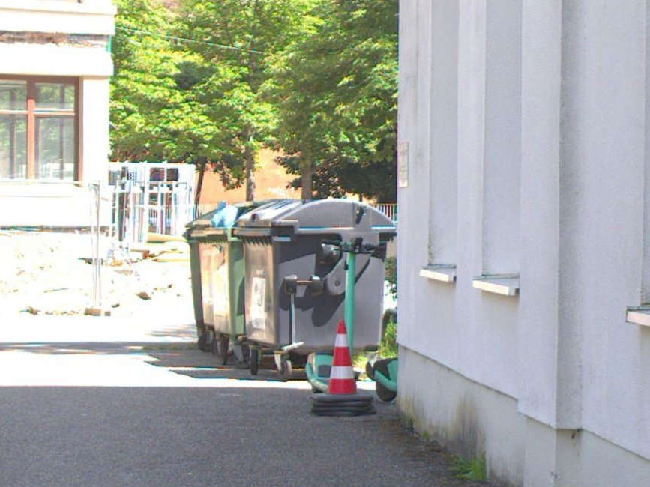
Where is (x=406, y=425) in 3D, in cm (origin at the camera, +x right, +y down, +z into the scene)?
(52, 114, 1623)

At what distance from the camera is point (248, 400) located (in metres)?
18.2

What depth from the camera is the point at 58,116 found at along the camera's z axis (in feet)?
194

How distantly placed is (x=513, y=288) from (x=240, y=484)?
171 cm

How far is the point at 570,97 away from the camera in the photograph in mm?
10863

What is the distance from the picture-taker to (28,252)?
155 ft

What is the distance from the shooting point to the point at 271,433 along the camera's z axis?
15.9m

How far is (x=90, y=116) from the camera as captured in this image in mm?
59739

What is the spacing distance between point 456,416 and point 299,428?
147 cm

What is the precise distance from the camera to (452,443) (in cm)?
1508

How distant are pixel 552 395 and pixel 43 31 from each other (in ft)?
159

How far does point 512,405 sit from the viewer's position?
13071 mm

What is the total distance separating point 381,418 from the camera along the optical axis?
1663cm

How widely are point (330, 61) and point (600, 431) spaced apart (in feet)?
195

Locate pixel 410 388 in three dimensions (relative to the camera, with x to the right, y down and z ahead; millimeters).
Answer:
(602, 1013, 18114)

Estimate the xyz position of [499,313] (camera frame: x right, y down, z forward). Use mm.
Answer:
(905, 362, 13387)

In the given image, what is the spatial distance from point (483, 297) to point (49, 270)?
33.5 metres
